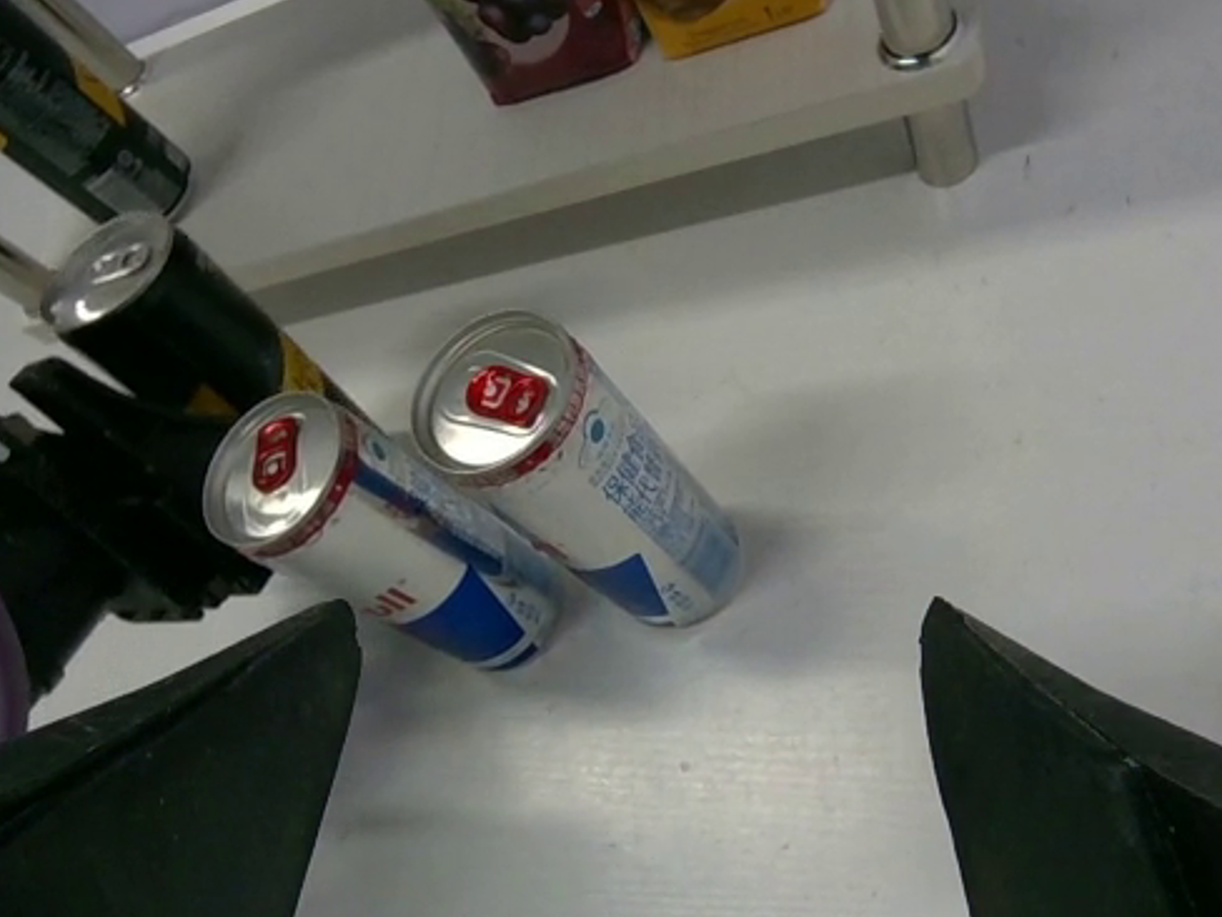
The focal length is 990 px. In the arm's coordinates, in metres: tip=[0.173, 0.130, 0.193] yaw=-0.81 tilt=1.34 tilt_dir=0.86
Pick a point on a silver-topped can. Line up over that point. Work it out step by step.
Silver-topped can: at (524, 422)
Where the gripper would land: (899, 812)
Error right in the image ~ -0.063 m
Error up in the image ~ 0.085 m
Image right, in the arm's axes = (cos(yaw), sin(yaw)) = (cos(-0.81), sin(-0.81)) = (0.689, -0.724)
Image up, in the arm's axes = (-sin(yaw), cos(yaw)) = (0.724, 0.689)
Move = error right * image right + error up * image up = -0.063 * (0.689, -0.724) + 0.085 * (0.724, 0.689) = (0.018, 0.104) m
Goal = tip + move = (0.173, 0.130) + (0.018, 0.104) = (0.191, 0.234) m
Length of the move = sqrt(0.018**2 + 0.104**2) = 0.106 m
Lined up before the move (within 0.02 m)? 0.106 >= 0.02, so no
